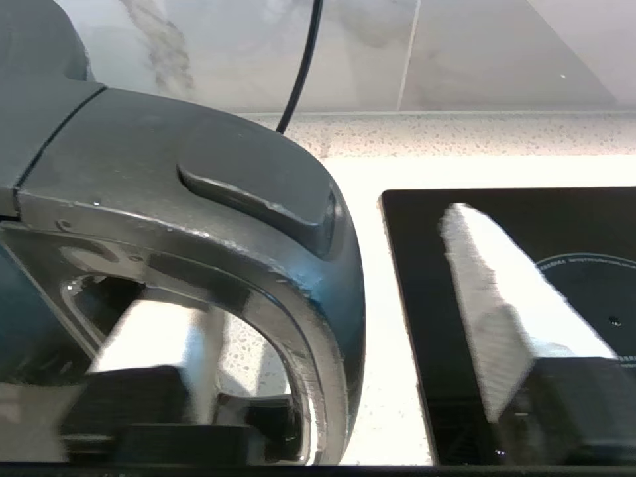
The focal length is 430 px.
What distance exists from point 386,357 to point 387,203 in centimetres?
15.3

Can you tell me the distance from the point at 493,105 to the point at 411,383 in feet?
0.992

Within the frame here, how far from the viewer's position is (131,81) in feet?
1.303

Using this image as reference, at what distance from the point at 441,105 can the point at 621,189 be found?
0.637ft

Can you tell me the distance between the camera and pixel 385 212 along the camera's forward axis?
1.296ft

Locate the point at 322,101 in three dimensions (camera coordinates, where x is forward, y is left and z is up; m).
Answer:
(0.428, -0.004, 0.136)

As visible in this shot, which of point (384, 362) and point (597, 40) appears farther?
point (597, 40)

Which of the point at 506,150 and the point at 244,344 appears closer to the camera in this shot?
the point at 244,344

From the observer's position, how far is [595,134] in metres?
0.460

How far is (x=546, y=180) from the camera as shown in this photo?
1.434ft

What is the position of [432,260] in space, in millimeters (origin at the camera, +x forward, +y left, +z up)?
(361, -96, -18)

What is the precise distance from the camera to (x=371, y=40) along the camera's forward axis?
388mm

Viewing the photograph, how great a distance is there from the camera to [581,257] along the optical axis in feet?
1.211

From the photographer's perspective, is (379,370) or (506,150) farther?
(506,150)

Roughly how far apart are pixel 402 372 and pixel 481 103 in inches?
11.48

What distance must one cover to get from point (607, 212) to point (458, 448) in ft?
0.912

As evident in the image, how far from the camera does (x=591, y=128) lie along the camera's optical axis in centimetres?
45.9

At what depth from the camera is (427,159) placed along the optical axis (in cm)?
45.0

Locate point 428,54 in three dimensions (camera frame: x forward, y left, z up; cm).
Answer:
(40.1, -10.3, 17.0)

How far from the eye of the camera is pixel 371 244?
1.232ft

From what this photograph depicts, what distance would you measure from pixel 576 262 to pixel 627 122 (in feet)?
0.666
